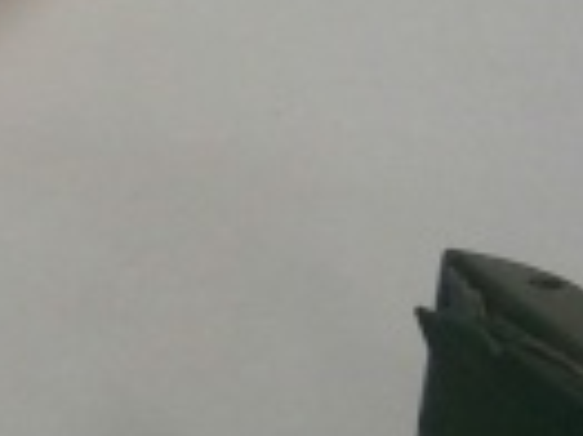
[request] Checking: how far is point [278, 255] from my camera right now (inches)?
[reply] 6.7 in
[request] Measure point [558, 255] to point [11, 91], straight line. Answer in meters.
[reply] 0.103 m
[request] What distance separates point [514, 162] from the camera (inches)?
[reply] 7.6 in
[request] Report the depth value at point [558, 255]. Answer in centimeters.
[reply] 18.1 cm
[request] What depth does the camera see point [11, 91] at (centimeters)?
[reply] 18.3 cm
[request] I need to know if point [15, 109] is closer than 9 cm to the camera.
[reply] No
